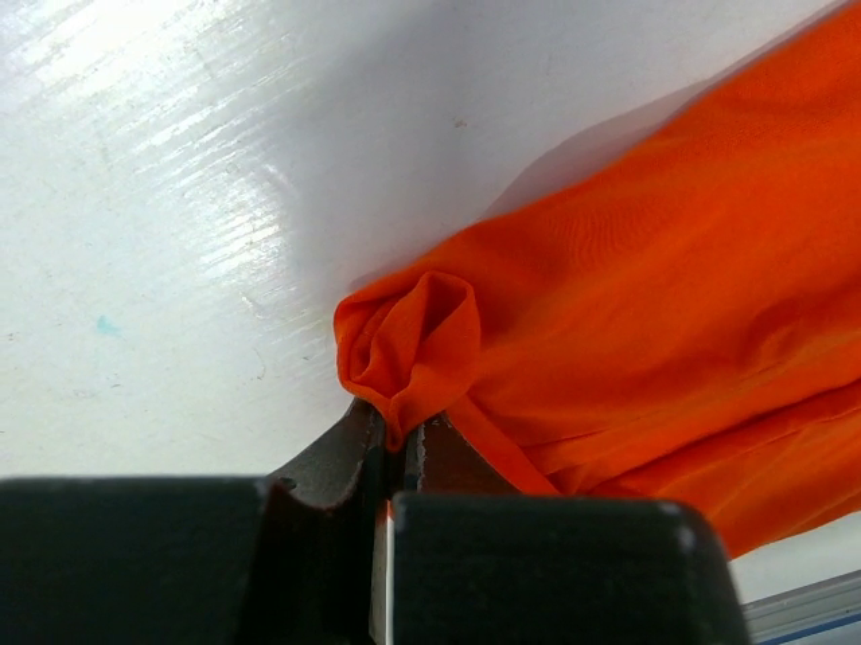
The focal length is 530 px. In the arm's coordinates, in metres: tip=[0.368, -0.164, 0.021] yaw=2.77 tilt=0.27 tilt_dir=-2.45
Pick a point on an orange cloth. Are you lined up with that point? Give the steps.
Orange cloth: at (643, 335)
Spot straight below the gripper: (404, 367)
Gap right in the picture ≈ 0.072 m
Gap up in the picture ≈ 0.009 m
Picture right, in the arm's axes = (cos(yaw), sin(yaw)) = (cos(2.77), sin(2.77)) = (-0.932, 0.363)
Picture up, in the arm's axes = (-sin(yaw), cos(yaw)) = (-0.363, -0.932)
Move = gap right × picture right + gap up × picture up = 0.072 × (-0.932, 0.363) + 0.009 × (-0.363, -0.932) = (-0.070, 0.018) m
Goal = tip + move = (0.368, -0.164) + (-0.070, 0.018) = (0.298, -0.146) m
Length of the move = √((-0.070)² + 0.018²) = 0.072 m
Lined up (within 0.02 m)? 0.072 ≥ 0.02, so no
